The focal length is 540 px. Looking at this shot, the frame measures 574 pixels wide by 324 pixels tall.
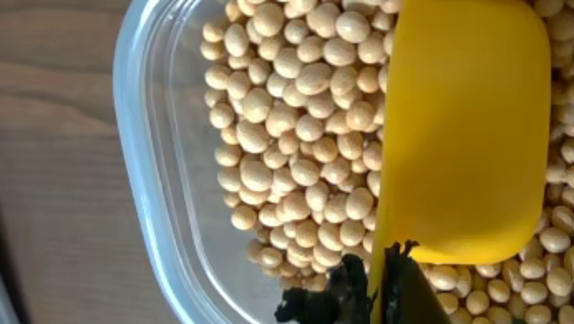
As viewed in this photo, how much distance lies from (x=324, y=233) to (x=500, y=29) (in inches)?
2.71

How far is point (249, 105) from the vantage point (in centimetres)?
13.5

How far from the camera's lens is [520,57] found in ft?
0.326

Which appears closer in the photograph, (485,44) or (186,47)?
(485,44)

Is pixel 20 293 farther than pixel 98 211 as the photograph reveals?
Yes

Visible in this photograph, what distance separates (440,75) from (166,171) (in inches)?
2.84

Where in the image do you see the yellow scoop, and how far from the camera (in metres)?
[463,130], 0.102 metres

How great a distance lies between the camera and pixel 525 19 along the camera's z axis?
0.326ft

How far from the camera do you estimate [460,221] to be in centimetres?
10.6

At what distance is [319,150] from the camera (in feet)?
0.438

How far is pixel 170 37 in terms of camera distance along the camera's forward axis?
0.404 ft

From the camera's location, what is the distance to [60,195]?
0.259 metres

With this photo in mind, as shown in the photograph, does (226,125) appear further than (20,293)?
No

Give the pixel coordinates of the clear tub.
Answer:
(156, 49)

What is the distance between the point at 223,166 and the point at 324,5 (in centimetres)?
5.2

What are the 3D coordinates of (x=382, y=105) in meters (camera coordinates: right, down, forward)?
(0.022, -0.013, 0.124)

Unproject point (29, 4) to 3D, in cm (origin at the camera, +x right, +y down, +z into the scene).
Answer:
(-10.0, -6.2, 22.0)

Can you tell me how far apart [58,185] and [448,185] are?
7.95 inches

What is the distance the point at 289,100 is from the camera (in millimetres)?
131
